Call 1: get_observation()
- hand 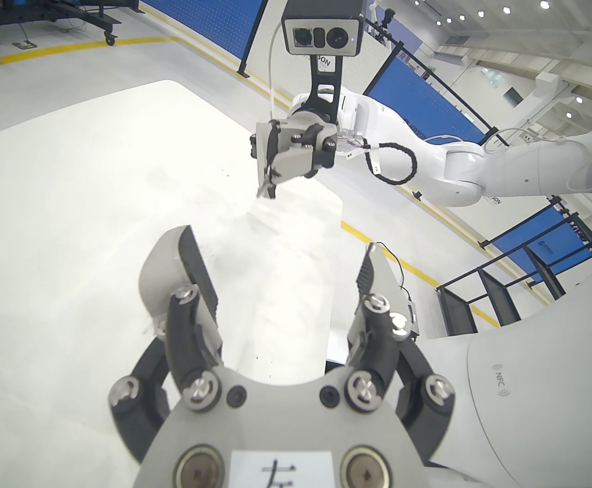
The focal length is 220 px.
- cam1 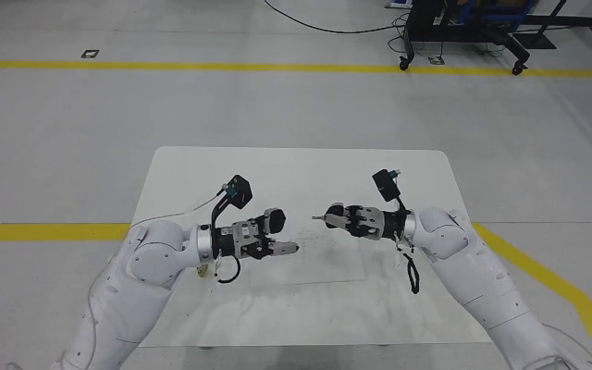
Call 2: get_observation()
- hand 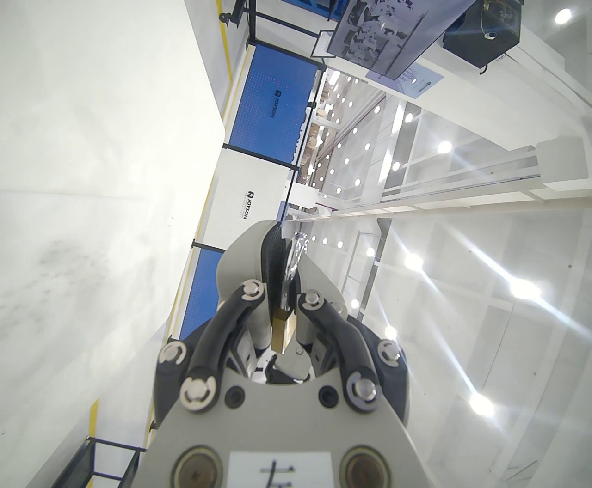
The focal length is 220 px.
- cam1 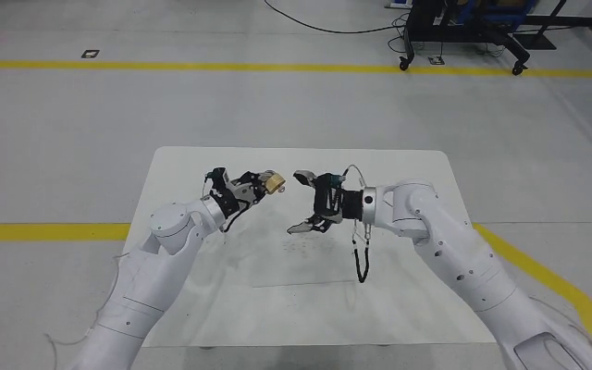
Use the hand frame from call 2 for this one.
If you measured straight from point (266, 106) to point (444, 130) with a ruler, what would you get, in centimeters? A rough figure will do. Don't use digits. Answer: Five hundred ninety-one centimetres
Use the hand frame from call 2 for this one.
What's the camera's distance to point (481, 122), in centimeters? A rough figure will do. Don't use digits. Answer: Two hundred ninety-eight centimetres
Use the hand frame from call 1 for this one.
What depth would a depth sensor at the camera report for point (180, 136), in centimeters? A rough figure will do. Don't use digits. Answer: Forty-six centimetres
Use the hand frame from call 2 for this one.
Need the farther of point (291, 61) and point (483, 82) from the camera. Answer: Point (291, 61)
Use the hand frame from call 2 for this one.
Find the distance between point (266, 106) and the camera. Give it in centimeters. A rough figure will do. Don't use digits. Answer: Three hundred seven centimetres
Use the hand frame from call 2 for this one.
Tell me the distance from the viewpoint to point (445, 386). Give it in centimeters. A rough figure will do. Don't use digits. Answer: Five hundred ninety-nine centimetres
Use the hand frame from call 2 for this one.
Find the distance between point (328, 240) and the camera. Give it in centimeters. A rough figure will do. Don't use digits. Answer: One thousand five centimetres
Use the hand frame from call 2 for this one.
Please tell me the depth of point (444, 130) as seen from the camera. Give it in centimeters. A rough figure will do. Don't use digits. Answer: Six hundred seventeen centimetres
